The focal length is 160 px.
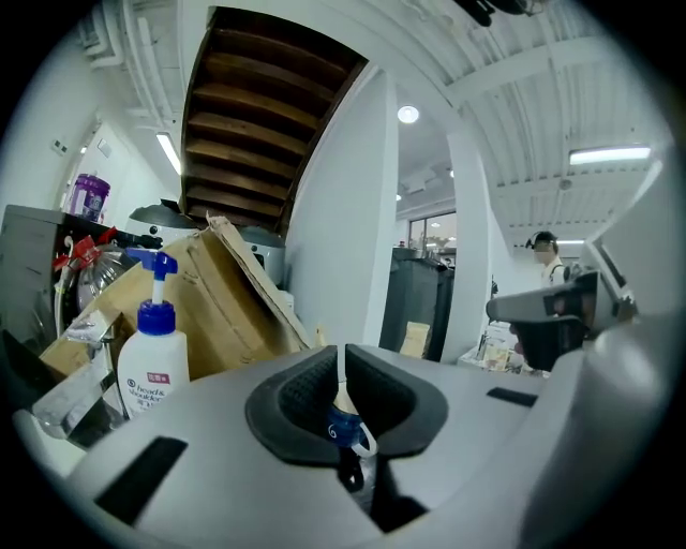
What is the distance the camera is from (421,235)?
19.395ft

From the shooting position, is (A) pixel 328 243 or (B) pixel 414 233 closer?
(A) pixel 328 243

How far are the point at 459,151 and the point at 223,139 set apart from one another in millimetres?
2142

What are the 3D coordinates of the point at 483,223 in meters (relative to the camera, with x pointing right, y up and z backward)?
(1.009, 0.333, -0.905)

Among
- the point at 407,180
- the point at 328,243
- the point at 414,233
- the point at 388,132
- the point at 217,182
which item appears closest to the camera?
the point at 388,132

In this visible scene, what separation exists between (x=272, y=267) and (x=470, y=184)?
1660 mm

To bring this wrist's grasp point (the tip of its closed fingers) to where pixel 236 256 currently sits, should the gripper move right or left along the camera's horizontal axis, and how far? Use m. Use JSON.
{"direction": "left", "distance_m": 0.109}

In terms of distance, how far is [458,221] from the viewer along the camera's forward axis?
107.5 centimetres

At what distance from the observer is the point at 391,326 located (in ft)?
2.681

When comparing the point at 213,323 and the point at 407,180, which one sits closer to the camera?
the point at 213,323

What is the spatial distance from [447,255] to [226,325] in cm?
580.1

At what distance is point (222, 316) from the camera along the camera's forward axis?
0.532ft

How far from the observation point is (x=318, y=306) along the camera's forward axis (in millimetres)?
964

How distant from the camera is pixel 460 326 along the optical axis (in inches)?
37.96

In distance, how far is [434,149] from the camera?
3847 mm

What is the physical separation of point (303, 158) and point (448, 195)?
5762 mm

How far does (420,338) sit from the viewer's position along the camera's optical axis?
307 mm

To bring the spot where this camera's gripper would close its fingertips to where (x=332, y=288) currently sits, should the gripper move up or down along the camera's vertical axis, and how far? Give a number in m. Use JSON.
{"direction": "down", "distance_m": 0.046}

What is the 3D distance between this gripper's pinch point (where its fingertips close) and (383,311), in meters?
0.560

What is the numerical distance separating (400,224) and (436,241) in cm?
176.0

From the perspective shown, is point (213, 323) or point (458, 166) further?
point (458, 166)

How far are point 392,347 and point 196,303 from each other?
0.866m

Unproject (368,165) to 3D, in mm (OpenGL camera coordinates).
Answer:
(135, 535, -735)

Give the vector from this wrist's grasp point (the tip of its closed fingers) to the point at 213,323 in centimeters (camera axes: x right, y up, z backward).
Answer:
(-16.1, -1.0, -4.9)

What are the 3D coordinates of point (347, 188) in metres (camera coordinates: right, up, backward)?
(0.035, 0.481, -0.884)

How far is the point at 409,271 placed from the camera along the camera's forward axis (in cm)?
81.9

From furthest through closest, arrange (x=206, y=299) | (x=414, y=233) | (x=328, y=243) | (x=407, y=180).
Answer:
(x=414, y=233)
(x=407, y=180)
(x=328, y=243)
(x=206, y=299)
